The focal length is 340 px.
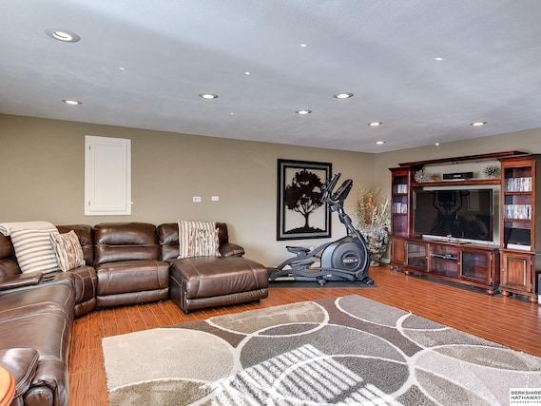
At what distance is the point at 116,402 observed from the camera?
85.3 inches

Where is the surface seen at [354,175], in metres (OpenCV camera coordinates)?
(1.75, -0.57, 7.13)

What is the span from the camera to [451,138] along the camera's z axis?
559 centimetres

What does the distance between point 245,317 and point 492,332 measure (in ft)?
8.20

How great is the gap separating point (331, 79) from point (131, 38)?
1.60m

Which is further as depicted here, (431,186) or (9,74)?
(431,186)

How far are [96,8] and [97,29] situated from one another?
0.90ft

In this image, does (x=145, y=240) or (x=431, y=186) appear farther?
(x=431, y=186)

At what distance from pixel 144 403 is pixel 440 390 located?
1.93 meters

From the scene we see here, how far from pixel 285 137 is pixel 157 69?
3.13m

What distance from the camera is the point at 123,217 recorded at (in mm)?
5006

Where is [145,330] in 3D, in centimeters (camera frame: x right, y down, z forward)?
(-122, 125, 337)

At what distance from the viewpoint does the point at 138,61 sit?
260 centimetres

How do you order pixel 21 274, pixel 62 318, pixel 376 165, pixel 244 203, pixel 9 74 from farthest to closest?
pixel 376 165, pixel 244 203, pixel 21 274, pixel 9 74, pixel 62 318

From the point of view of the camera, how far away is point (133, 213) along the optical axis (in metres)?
5.07

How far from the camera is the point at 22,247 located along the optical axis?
369 cm

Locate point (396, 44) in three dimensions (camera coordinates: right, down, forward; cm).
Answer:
(84, -105, 227)

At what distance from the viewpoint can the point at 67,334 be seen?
2.33 metres

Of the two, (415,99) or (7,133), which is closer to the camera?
(415,99)

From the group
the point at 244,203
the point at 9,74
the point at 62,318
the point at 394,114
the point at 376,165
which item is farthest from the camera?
the point at 376,165

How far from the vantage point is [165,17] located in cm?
197

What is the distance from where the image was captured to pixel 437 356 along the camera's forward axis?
9.16ft

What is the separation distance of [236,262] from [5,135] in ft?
10.7
